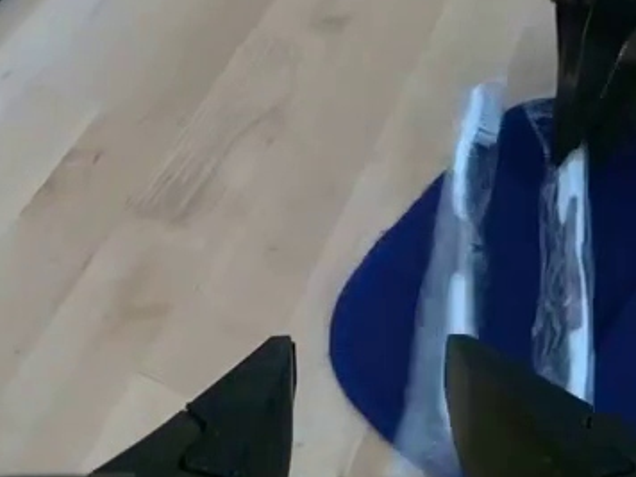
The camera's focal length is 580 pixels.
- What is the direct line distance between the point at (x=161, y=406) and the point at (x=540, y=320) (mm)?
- That's roughly 154 mm.
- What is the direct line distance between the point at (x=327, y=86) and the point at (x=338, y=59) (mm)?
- That's roughly 20 mm.
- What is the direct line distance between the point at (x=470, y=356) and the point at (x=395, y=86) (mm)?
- That's roughly 230 mm.
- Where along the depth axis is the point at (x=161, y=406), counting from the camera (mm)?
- Approximately 223 mm.
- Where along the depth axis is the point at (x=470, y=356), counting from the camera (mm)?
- Somewhere near 94 mm.
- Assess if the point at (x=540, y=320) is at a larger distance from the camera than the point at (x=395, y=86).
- no
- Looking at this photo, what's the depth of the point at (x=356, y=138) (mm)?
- About 285 mm from the camera.
